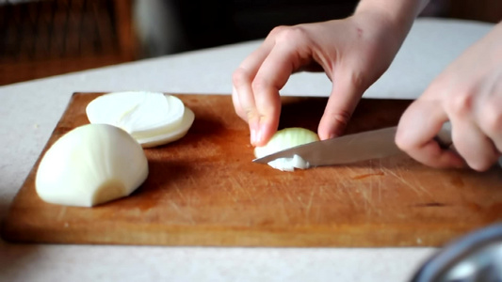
The estimated width of the peeled white onion located at x=90, y=166 is 0.076 m.
The estimated depth of the peeled white onion located at x=90, y=166 from the camera is 0.565 m.
The real-world distance between the chef's knife located at x=352, y=147 and the peeled white onion located at x=90, y=166 is approximately 0.190 m.
